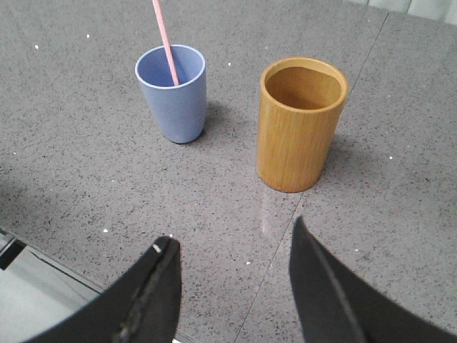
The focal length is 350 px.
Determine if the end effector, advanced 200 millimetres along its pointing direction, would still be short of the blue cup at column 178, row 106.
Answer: Yes.
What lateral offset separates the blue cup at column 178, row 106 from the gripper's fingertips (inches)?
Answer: Approximately 2.3 inches left.
